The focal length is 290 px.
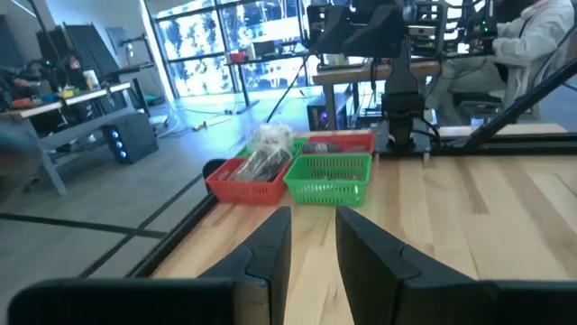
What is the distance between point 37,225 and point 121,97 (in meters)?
1.842

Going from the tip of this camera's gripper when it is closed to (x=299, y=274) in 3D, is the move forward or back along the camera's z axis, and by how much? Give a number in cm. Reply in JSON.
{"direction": "forward", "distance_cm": 29.0}

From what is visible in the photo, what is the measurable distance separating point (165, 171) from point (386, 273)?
330.2 centimetres

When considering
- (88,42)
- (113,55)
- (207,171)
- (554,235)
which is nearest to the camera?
(554,235)

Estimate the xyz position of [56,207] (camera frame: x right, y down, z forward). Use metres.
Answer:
(-2.165, 0.388, 2.671)

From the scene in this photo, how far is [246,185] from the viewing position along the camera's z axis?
55.5cm

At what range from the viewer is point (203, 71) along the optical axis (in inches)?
199.70

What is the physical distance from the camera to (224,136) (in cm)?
387.3

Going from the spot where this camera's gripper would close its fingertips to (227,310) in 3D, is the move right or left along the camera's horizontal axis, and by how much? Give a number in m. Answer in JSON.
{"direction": "left", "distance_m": 0.018}

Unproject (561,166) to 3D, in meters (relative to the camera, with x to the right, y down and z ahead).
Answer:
(0.503, 0.002, 0.536)

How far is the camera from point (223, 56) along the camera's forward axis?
15.979ft

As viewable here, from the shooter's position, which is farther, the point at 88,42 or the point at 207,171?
the point at 88,42

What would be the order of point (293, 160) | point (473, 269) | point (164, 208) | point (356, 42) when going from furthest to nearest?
point (164, 208) → point (293, 160) → point (473, 269) → point (356, 42)

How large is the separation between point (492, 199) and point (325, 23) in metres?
0.393

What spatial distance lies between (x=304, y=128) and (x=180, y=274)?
3156 mm

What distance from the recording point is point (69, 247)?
2043 mm

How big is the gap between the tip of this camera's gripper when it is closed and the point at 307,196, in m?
0.433

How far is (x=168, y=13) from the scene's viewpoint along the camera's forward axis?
4.813 meters

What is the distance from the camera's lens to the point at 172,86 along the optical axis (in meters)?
5.291

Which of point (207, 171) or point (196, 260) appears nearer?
point (196, 260)

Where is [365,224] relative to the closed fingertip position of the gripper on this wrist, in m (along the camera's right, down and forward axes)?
(0.013, -0.001, -0.022)

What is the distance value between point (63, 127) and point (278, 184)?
3.604 meters

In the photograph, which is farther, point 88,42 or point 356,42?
point 88,42

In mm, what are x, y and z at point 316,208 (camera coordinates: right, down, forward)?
(49, 80, 538)

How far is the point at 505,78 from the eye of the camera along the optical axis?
1.801m

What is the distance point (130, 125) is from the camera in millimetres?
3423

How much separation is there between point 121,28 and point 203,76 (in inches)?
54.14
